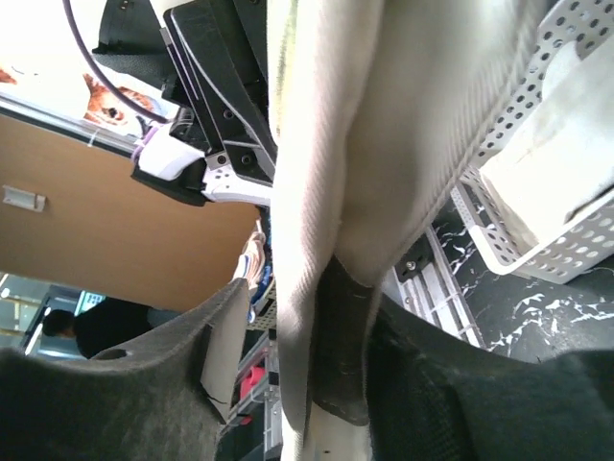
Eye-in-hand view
| nearest pick (point (296,121), point (92,264)) | point (296,121) |
| point (66,57) observed depth | 689 mm |
| further back: point (262,246) or point (402,188) | point (262,246) |
| point (27,274) camera distance | 1206 mm |
| range to point (169,166) | 506 mm |
